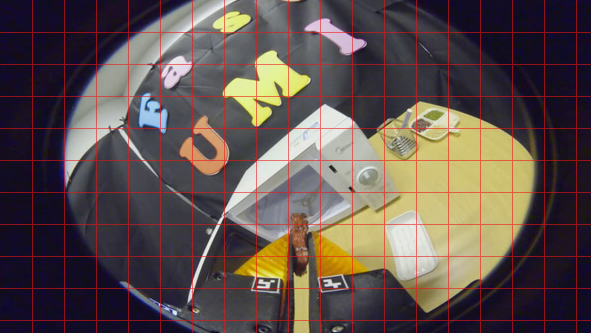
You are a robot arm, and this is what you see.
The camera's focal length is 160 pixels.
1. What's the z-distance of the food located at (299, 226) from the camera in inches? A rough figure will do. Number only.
5
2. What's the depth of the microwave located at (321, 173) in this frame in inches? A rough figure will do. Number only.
13
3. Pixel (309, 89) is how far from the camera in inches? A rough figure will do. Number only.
25
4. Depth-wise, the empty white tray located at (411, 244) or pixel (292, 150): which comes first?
empty white tray located at (411, 244)
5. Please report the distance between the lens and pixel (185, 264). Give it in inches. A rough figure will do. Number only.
24
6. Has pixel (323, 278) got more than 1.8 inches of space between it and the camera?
Yes.
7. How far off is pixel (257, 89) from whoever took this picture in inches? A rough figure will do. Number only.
26
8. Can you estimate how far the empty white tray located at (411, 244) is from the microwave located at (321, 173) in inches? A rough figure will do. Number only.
10
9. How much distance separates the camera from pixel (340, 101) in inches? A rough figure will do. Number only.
25
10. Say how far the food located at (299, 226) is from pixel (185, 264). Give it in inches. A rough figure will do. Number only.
42
